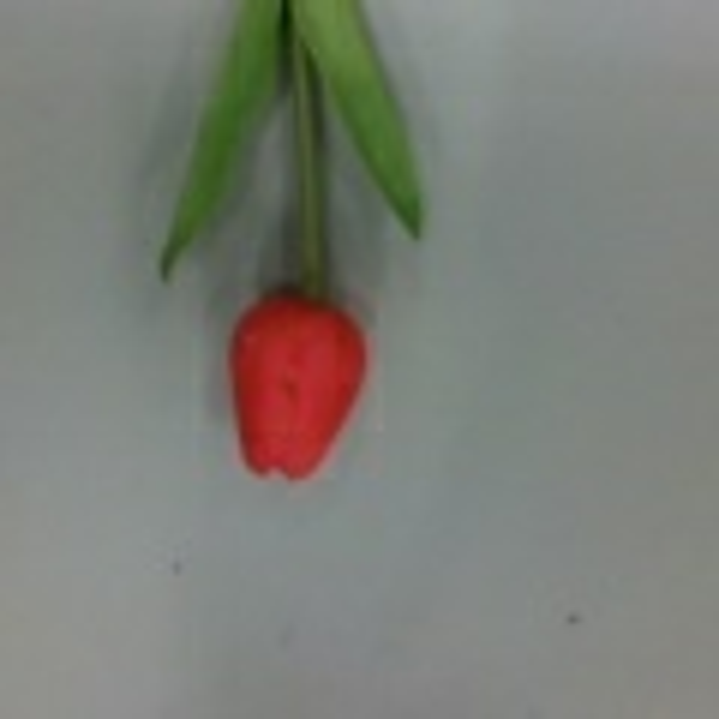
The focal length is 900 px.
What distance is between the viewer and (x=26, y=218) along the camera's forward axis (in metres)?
0.232

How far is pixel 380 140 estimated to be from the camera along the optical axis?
0.208m

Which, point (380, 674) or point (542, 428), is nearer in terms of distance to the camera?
point (542, 428)

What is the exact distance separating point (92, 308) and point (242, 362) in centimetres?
5.1

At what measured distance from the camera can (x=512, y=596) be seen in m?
0.283

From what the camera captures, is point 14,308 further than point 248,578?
No

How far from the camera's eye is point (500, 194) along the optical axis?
9.12 inches

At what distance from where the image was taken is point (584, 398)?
25.6cm

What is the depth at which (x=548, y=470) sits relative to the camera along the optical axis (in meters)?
0.265

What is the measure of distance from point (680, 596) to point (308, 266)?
0.157m

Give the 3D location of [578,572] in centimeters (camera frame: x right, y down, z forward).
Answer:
(5.8, 5.7, 28.0)

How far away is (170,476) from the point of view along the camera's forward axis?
10.31 inches

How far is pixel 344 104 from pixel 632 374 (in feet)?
0.360

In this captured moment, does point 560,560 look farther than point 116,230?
Yes

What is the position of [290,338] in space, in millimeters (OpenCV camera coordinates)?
(-23, -12, 215)

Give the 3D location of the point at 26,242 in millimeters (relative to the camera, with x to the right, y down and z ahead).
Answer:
(-92, -37, 234)

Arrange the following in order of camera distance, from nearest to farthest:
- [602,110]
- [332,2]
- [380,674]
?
[332,2] < [602,110] < [380,674]

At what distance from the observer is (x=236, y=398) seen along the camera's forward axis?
222 mm

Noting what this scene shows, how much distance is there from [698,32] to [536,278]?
68 mm

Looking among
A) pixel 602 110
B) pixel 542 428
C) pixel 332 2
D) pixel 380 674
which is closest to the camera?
pixel 332 2

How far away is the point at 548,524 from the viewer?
27.3 cm

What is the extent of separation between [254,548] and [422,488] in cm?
5.4

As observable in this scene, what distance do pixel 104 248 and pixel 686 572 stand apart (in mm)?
194
